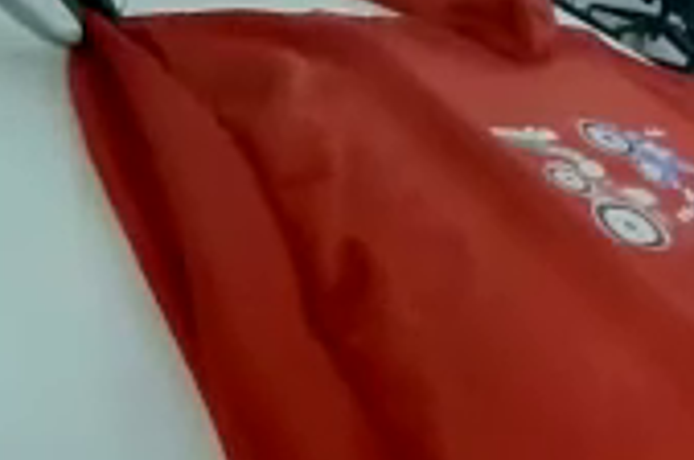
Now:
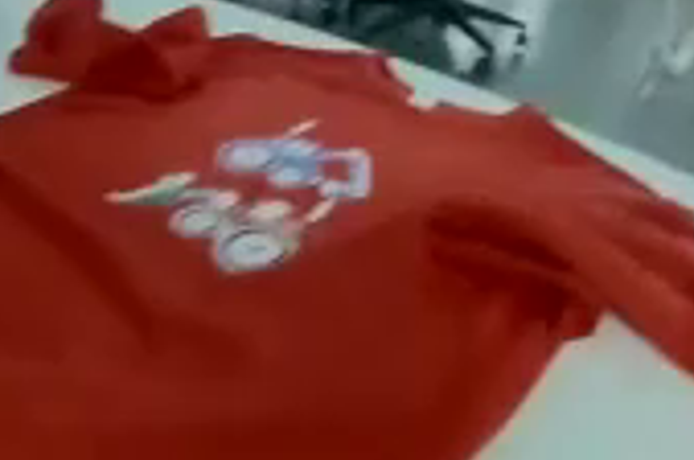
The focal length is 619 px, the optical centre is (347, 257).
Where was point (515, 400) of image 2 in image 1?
out of view
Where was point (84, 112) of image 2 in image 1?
[432, 43]
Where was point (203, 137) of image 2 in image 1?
[560, 105]
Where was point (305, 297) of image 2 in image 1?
[685, 292]
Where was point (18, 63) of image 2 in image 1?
out of view
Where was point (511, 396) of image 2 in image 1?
out of view
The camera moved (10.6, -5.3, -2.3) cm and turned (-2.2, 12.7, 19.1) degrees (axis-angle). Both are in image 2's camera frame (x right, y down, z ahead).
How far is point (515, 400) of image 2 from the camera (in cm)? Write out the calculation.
In image 1: out of view, so can't triangulate
Depth by eye ≈ 24.5 cm
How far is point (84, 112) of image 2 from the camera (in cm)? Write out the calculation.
In image 1: (432, 43)
Lens distortion: too large to triangulate
Depth by eye ≈ 43.1 cm
